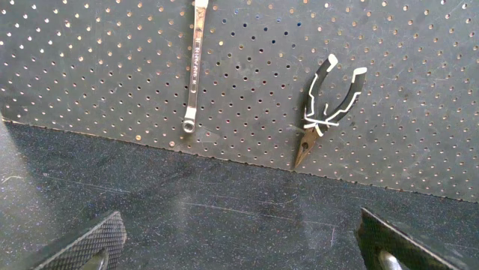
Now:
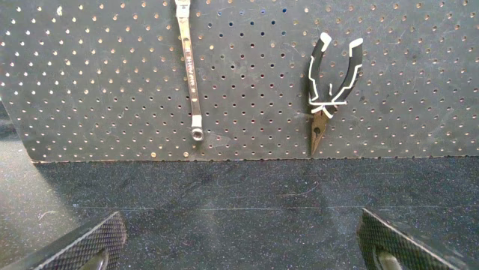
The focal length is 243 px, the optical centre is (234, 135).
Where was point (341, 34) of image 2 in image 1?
[346, 59]
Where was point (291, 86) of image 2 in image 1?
[289, 98]
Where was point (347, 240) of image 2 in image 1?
[316, 255]
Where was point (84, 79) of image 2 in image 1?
[81, 46]
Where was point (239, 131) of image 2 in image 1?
[230, 131]
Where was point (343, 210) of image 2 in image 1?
[317, 226]
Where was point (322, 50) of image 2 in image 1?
[328, 70]
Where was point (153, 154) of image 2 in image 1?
[138, 137]
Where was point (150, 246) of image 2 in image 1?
hidden
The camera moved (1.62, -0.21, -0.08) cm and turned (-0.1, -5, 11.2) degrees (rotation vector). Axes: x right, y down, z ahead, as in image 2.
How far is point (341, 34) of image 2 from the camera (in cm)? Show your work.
Match in image 1: (346, 59)
Lens distortion: small
Without the rotation = (346, 59) rotated by (0.1, 5, -11.2) degrees = (355, 32)
Parallax in x = 355 - 341 = 14 px
Pixels from centre = 355 - 234 = 121 px
Depth = (focal length · move right - pixels from centre · move ahead) / parallax = (243 · 1.62 - 121 · (-0.08)) / 14 = (393.66 - (-9.68)) / 14 = 403.34 / 14 = 28.8 cm
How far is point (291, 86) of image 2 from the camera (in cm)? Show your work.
Match in image 1: (289, 98)
Lens distortion: small
Without the rotation = (289, 98) rotated by (0.1, 5, -11.2) degrees = (303, 84)
Parallax in x = 303 - 291 = 12 px
Pixels from centre = 303 - 234 = 69 px
Depth = (focal length · move right - pixels from centre · move ahead) / parallax = (243 · 1.62 - 69 · (-0.08)) / 12 = (393.66 - (-5.52)) / 12 = 399.18 / 12 = 33.3 cm
